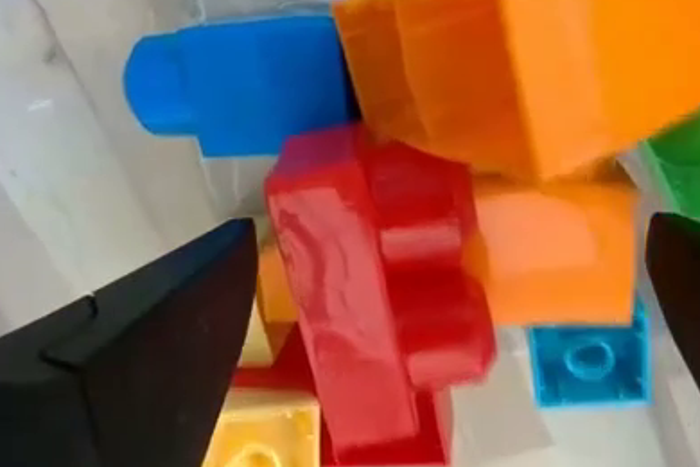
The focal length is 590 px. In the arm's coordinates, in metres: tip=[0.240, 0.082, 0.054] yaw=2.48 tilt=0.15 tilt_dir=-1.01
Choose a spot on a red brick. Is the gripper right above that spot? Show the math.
Red brick: pixel (370, 277)
Going straight down, the gripper lands at: (470, 235)
Offset right in the picture ≈ -0.018 m
Offset up in the picture ≈ -0.006 m
Picture right, in the arm's axes = (cos(yaw), sin(yaw)) = (cos(2.48), sin(2.48)) = (-0.789, 0.614)
Picture up, in the arm's axes = (-sin(yaw), cos(yaw)) = (-0.614, -0.789)
Move = offset right × picture right + offset up × picture up = -0.018 × (-0.789, 0.614) + (-0.006) × (-0.614, -0.789) = (0.018, -0.006) m
New position = tip + move = (0.240, 0.082) + (0.018, -0.006) = (0.258, 0.076) m
Length of the move = √(0.018² + (-0.006)²) = 0.019 m
Lined up (within 0.02 m)? 0.019 < 0.02, so yes
